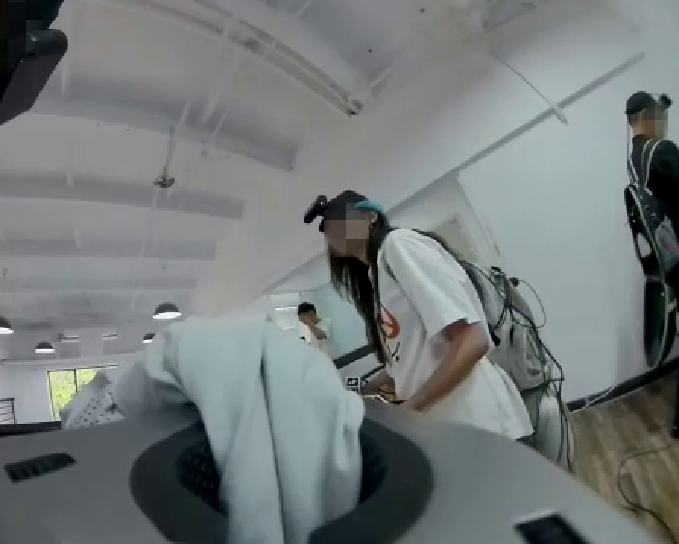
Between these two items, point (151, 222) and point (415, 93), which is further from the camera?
point (151, 222)

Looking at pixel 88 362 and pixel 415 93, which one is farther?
pixel 88 362

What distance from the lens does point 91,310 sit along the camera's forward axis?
4.064 metres

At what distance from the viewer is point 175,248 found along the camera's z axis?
13.699 ft

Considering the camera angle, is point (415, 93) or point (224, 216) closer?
point (415, 93)

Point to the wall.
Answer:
(579, 233)

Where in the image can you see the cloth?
[269, 417]

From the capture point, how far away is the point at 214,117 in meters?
2.151

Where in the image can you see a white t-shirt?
[442,332]

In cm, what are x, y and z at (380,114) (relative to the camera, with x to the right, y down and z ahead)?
(54.8, -180.7, 244.2)

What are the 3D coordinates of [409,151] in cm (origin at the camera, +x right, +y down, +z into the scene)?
(77.0, -124.8, 230.4)

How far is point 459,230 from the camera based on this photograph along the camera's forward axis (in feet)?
12.790

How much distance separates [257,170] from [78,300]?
5.781 metres

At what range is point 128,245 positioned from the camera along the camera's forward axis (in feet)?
10.962

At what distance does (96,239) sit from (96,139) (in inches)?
90.39

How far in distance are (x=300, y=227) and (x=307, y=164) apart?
36.23 inches

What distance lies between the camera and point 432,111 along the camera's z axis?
6.923 ft

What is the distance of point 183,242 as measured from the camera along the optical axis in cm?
412.6

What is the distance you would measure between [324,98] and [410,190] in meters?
1.376

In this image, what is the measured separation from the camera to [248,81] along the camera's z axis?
193.5cm
